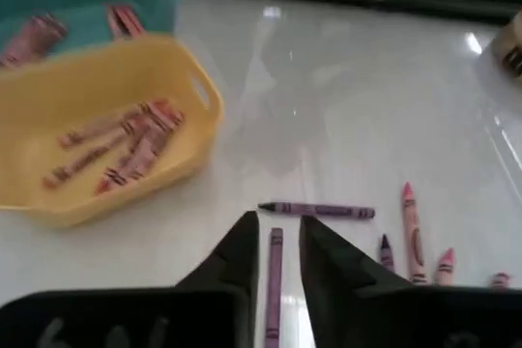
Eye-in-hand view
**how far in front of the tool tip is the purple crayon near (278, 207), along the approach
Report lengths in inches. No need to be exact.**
About 5 in, forward only.

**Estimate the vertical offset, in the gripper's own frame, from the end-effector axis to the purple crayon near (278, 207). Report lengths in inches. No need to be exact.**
You'd move 2 in down.

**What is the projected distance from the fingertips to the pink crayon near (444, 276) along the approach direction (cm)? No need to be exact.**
Something like 9 cm.

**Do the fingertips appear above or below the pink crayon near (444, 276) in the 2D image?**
The fingertips appear above the pink crayon near (444, 276) in the 2D image.

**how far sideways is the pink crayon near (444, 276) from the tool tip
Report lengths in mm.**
Looks like 134 mm right.

